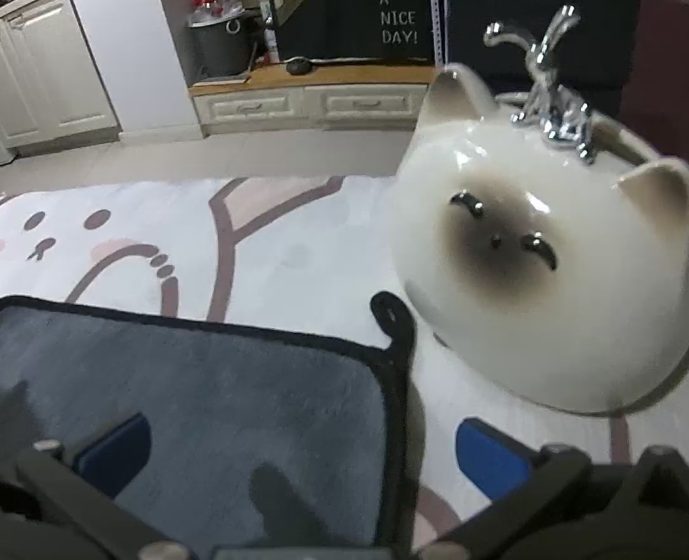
Checking: how far is the white ceramic cat pot @ <553, 273> from my camera right now? 16.3 cm.
From this vantage point, how far off is point <292, 506>? 17.5 cm.
depth from camera for point <36, 46> 171.4 cm.
Let me know the depth of point <366, 350>. 22.9 cm.
Looking at this photo, what's the depth of point <685, 128>? 131.1 cm.
Estimate how far from the lens point <42, 164> is. 214.4 cm.
